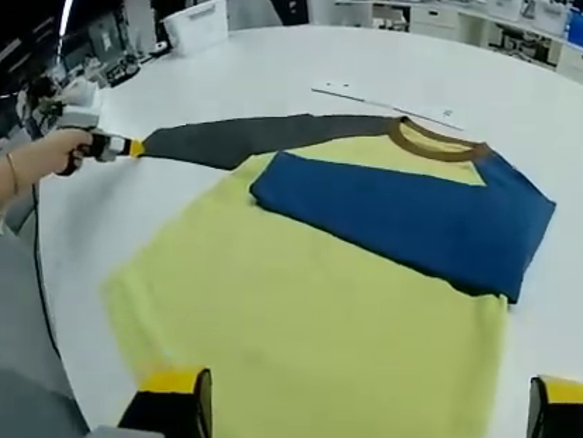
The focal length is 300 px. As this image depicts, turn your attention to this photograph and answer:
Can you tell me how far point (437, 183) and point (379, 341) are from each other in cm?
18.2

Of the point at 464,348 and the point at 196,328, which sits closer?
the point at 464,348

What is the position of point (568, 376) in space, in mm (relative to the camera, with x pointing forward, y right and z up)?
(124, 197, -119)

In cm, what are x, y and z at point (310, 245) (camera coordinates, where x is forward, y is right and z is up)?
(26.6, 1.7, -2.4)

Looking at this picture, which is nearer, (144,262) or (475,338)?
(475,338)

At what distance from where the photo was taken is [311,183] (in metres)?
0.32

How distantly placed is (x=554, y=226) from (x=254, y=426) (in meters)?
0.33

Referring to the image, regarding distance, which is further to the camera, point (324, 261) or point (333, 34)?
point (333, 34)

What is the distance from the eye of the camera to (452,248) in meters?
0.22

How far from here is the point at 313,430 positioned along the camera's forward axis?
0.524 feet

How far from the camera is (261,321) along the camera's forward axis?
225mm

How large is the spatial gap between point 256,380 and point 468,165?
0.31m

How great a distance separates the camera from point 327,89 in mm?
515

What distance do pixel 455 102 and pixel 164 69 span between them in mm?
1130

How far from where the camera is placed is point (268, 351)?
20.6cm

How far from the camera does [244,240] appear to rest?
28.9 centimetres

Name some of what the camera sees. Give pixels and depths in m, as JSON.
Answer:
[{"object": "shirt", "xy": [327, 355], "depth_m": 0.195}, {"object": "collar", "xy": [437, 141], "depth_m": 0.339}, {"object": "blue sleeve", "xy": [396, 214], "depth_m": 0.265}]

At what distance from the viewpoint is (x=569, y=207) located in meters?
0.23
